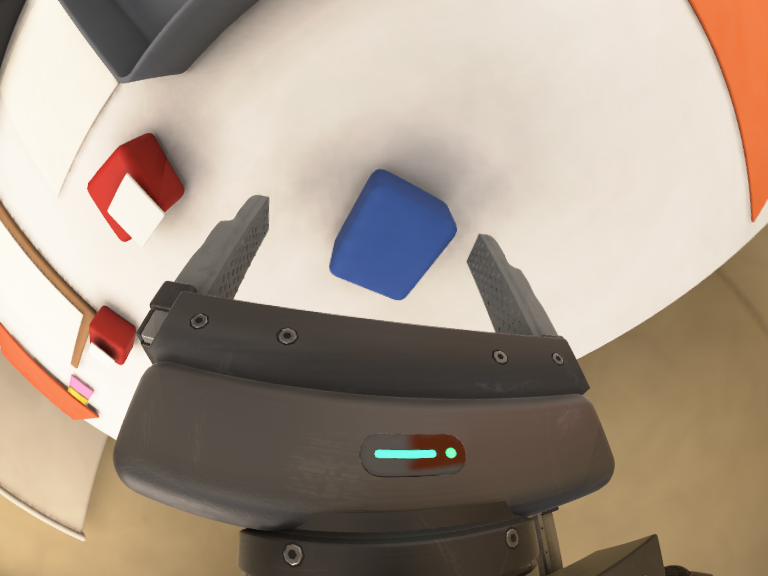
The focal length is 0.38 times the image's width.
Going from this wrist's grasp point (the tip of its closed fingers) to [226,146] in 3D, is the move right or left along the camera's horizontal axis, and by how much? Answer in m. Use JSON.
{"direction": "left", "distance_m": 0.085}

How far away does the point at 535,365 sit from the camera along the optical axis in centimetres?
6.8

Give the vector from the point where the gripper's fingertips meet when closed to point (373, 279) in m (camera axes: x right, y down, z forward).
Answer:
(-0.001, 0.026, 0.011)

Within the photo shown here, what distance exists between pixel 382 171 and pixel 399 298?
7.2 cm

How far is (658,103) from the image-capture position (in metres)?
0.11

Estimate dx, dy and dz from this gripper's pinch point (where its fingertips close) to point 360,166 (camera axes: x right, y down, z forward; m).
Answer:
(-0.008, -0.036, 0.003)

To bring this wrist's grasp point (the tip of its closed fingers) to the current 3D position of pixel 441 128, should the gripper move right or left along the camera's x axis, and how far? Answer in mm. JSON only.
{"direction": "right", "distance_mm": 35}

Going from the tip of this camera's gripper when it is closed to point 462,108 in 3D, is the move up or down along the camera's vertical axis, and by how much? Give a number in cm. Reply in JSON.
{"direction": "up", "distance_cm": 6.4}

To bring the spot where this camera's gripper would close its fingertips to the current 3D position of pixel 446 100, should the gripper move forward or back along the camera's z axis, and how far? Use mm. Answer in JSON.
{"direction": "back", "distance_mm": 21}

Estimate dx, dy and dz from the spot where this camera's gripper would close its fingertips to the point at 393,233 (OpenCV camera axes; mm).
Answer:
(9, 4, -8)

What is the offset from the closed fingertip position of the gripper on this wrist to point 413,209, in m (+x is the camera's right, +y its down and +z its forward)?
(0.019, -0.006, -0.015)

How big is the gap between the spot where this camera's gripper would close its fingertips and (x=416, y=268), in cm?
3.1

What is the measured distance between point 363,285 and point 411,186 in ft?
0.20

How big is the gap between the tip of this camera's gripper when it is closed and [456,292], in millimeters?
96

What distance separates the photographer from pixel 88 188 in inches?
4.11

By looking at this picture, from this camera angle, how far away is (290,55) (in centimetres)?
10.9

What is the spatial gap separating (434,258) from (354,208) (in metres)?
0.05

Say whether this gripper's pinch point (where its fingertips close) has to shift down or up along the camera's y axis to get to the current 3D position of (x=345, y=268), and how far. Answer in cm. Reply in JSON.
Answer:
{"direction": "down", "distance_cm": 2.0}

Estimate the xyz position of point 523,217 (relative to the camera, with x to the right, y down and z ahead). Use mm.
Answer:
(92, -47, 176)

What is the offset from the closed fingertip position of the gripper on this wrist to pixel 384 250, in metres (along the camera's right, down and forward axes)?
(0.005, 0.012, -0.001)
